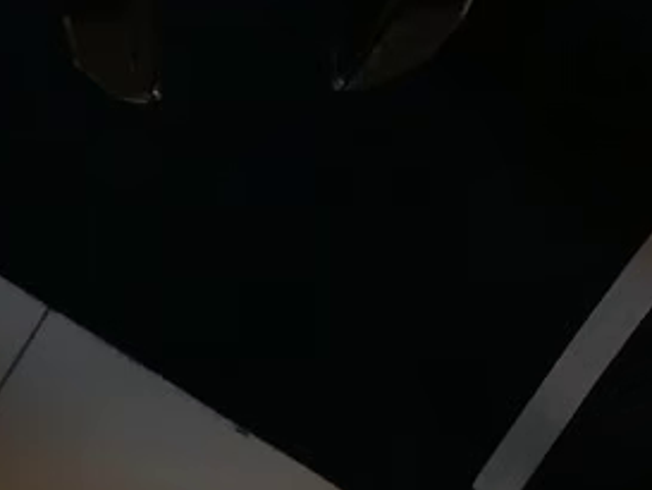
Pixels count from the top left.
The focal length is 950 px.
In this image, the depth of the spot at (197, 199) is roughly 652 millimetres.
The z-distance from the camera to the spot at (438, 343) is 698 millimetres.
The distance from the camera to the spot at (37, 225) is 642 millimetres.
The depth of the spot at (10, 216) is 638 millimetres.
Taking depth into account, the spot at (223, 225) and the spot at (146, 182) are 61 millimetres apart.
